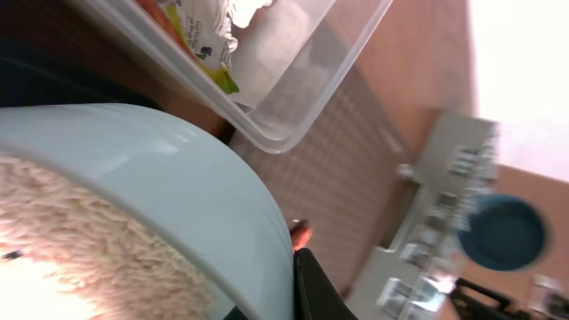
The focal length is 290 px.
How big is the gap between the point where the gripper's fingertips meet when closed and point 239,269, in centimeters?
3.6

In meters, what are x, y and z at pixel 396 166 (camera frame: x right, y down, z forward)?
(0.196, 0.011, 0.514)

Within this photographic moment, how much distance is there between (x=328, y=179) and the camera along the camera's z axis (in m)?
0.362

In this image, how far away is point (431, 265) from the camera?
50.3 centimetres

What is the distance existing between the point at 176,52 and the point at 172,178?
48mm

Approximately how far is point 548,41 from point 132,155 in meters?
0.701

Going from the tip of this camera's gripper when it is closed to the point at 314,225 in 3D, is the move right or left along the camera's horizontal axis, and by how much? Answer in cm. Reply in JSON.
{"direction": "right", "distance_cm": 3.6}

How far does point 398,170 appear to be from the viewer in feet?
1.717

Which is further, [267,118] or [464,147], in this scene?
[464,147]

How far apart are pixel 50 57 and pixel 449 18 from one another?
54.2cm

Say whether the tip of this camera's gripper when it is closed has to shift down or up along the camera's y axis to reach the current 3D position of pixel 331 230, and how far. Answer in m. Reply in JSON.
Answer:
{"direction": "down", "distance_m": 0.066}

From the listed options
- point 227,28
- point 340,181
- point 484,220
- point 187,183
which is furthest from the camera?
point 484,220

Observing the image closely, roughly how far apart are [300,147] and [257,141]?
0.578 feet

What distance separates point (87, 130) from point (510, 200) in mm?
938

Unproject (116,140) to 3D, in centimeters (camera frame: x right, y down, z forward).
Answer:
(-3.8, -0.4, 6.4)

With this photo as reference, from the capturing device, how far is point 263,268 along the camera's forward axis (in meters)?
0.070

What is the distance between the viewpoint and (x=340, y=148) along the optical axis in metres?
0.360

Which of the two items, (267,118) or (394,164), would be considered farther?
(394,164)

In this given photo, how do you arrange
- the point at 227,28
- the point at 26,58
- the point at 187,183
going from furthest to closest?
1. the point at 227,28
2. the point at 26,58
3. the point at 187,183

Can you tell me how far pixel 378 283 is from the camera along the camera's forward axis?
1.749 feet

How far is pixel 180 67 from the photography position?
9.6 centimetres

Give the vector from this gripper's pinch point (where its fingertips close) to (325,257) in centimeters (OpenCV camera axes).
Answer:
(5.9, 10.9, 33.0)

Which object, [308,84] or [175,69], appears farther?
[308,84]

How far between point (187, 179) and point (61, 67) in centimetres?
13.1

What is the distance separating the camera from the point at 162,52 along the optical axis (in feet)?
0.296

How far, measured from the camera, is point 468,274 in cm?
97.1

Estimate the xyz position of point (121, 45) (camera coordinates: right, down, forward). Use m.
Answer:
(-0.093, -0.065, 0.161)
